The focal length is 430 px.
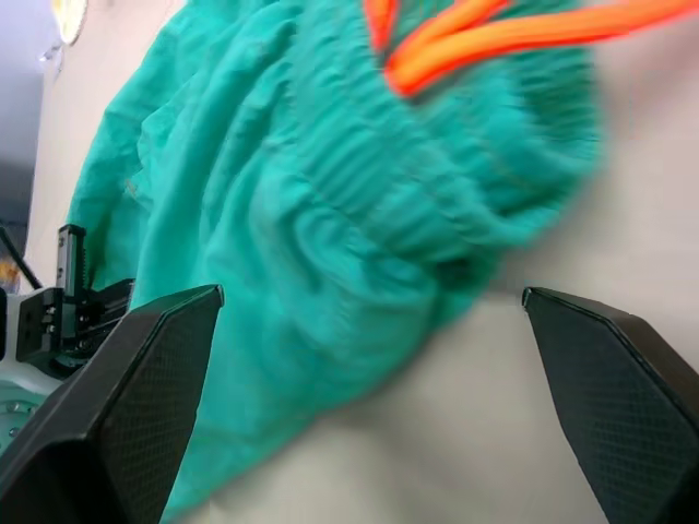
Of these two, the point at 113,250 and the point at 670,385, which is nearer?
the point at 670,385

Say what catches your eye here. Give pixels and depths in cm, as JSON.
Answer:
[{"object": "gathered waistband", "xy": [362, 207], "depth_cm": 9.4}]

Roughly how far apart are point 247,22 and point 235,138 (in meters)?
0.05

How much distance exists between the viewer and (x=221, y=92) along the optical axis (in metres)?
0.14

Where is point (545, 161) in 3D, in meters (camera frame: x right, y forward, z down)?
(0.039, 0.083, -0.019)

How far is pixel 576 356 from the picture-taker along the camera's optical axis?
0.08 metres

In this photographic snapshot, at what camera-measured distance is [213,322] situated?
95mm

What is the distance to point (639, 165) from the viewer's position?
0.283ft

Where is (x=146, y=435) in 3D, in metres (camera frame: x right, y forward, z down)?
(-0.030, 0.064, 0.027)

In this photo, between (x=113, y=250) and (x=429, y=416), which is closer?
(x=429, y=416)

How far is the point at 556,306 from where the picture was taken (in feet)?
0.28

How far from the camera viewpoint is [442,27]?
8.7 centimetres

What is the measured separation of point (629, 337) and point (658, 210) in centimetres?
3.4

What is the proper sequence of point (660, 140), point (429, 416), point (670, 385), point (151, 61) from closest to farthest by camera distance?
1. point (670, 385)
2. point (660, 140)
3. point (429, 416)
4. point (151, 61)

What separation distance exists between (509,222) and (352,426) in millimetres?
82

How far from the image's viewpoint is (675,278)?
0.08 m

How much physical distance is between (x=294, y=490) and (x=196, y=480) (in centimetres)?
5.6

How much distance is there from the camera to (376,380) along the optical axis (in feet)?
0.40
